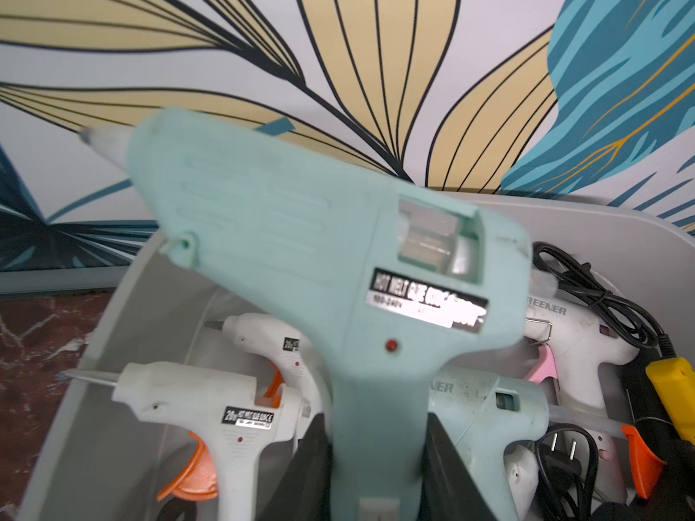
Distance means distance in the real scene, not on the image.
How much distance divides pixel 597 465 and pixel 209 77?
35.3cm

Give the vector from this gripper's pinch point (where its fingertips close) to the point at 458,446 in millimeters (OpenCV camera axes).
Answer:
(69, 71, 102)

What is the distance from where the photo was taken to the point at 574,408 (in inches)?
8.61

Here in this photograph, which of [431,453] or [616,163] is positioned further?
[616,163]

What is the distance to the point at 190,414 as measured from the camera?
0.572ft

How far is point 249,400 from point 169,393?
1.69 inches

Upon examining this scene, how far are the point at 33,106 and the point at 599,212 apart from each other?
39.4 cm

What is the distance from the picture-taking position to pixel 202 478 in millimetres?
179

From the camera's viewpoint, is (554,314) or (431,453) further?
(554,314)

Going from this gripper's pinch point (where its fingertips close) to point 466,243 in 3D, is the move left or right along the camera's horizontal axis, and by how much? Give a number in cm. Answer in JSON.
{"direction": "right", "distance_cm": 2.0}

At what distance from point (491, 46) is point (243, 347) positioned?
25.4 cm

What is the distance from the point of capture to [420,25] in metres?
0.147

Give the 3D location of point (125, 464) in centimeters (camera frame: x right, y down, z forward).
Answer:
(-13.4, 11.7, 19.2)

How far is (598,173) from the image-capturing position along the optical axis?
0.250 metres

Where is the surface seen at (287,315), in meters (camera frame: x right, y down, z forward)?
(-0.014, 0.012, 0.069)

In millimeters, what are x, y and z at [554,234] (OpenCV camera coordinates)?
(194, -23, 255)

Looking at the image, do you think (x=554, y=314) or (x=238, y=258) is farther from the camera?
(x=554, y=314)

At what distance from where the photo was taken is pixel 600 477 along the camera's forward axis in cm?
20.6

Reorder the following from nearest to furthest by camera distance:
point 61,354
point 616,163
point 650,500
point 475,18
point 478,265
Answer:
point 478,265 → point 475,18 → point 650,500 → point 616,163 → point 61,354

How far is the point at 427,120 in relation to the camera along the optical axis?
7.64 inches

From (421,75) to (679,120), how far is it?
0.219 metres

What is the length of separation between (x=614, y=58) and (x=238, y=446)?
1.038 ft

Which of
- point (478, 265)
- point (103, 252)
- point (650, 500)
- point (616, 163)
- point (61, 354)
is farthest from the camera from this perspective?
point (103, 252)

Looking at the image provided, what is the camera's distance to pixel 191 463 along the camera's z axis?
0.587ft

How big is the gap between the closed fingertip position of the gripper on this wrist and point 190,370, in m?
0.135

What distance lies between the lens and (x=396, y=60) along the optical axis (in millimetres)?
161

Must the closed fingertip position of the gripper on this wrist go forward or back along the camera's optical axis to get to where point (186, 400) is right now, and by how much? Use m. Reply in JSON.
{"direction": "forward", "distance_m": 0.080}
